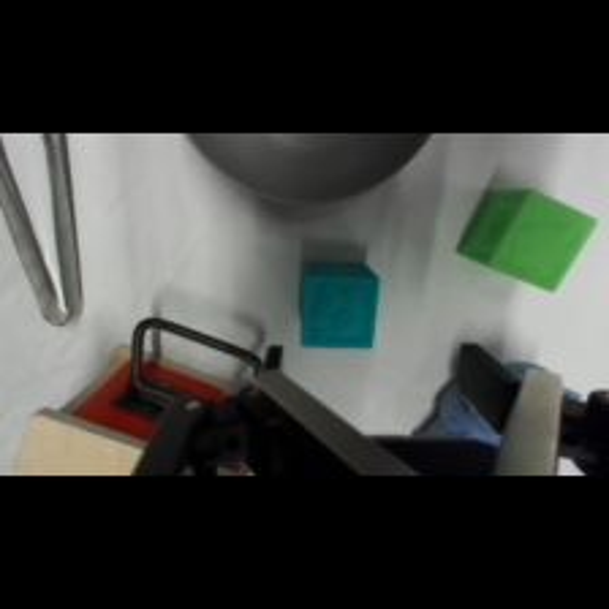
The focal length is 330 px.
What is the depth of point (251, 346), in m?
0.305
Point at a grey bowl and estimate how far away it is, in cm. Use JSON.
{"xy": [289, 167], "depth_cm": 24.1}
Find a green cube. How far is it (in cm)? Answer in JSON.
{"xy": [534, 237], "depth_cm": 23.1}
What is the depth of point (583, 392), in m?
0.326
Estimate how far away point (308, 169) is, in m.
0.241
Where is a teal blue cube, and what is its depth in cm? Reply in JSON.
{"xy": [338, 303], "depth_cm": 24.0}
